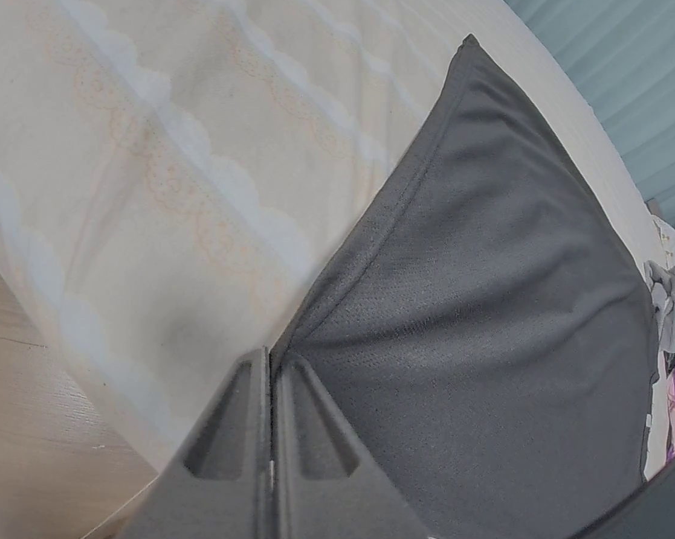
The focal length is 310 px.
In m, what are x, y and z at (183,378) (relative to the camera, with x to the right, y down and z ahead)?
(-0.048, 0.038, 0.095)

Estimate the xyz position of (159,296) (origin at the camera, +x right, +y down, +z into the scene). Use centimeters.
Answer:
(-5.8, 1.1, 9.4)

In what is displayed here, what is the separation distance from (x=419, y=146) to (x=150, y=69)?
0.504 ft

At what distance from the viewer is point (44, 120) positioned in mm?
76

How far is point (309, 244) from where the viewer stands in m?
0.127

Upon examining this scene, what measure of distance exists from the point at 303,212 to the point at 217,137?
0.048 metres

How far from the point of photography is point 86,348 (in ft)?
0.277

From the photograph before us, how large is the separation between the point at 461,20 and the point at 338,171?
0.411 meters

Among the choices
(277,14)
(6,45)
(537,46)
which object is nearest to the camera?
(6,45)

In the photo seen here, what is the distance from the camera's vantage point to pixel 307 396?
3.08 inches

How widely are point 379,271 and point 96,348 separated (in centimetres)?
11.1

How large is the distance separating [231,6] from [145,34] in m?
0.062

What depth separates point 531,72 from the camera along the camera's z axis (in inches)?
18.75

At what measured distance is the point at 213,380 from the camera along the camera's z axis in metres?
0.099

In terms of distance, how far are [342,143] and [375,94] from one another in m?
0.058

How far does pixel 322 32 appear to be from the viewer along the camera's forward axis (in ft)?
0.556

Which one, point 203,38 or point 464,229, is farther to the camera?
point 464,229

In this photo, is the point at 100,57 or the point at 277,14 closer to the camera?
the point at 100,57

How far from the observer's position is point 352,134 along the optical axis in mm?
157

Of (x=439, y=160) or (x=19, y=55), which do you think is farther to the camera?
(x=439, y=160)

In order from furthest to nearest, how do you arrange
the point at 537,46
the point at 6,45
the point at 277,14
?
1. the point at 537,46
2. the point at 277,14
3. the point at 6,45

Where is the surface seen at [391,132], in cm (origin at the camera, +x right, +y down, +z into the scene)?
(3.4, -7.9, 17.5)

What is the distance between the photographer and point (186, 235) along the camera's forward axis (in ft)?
0.332
